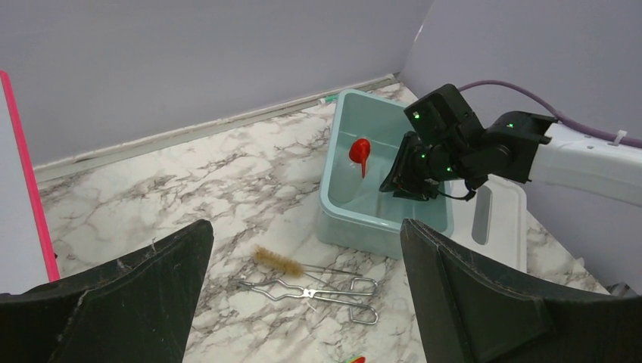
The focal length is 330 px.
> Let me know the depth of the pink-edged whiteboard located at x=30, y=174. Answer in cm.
roughly 30.3 cm
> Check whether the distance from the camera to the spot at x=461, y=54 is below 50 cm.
nope
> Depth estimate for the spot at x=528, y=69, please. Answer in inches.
roughly 27.5 in
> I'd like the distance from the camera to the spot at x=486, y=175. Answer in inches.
roughly 16.7 in
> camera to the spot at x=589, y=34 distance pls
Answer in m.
roughly 0.594 m
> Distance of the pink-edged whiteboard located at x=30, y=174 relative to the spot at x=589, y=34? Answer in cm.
roughly 85.7 cm
